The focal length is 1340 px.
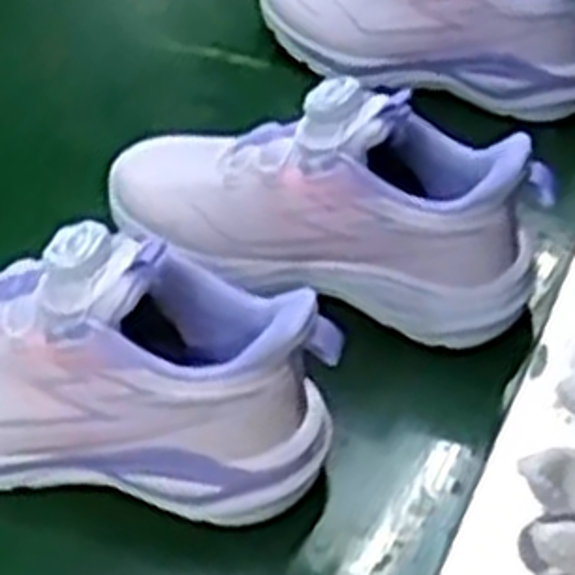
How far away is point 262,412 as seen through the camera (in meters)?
0.545

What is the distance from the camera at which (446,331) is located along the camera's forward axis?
63.7 cm

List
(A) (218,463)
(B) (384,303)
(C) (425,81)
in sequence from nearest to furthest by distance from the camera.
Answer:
1. (A) (218,463)
2. (B) (384,303)
3. (C) (425,81)

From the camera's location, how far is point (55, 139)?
754mm

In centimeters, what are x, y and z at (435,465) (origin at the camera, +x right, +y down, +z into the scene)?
(6.6, 7.8, 59.7)

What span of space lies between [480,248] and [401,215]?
0.133 ft

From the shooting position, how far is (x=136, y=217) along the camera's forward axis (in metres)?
0.683

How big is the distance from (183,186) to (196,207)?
1.4cm

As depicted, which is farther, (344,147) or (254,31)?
(254,31)

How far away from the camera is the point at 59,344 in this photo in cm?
53.6

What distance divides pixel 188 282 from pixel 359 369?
129mm

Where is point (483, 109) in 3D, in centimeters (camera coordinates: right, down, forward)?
(11.6, -10.5, 78.3)

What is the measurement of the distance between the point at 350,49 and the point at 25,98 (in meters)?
0.195

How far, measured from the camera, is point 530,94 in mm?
758

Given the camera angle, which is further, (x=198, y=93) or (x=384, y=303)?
(x=198, y=93)

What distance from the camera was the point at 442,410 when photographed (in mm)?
673

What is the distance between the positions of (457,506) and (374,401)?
10.7 centimetres

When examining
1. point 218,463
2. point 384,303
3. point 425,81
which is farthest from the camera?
point 425,81

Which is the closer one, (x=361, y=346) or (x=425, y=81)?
(x=361, y=346)

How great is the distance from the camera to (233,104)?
0.793 m

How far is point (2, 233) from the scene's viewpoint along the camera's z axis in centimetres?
68.4

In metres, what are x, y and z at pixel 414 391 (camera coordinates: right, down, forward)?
(0.063, 0.052, 0.668)

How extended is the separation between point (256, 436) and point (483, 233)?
146 millimetres
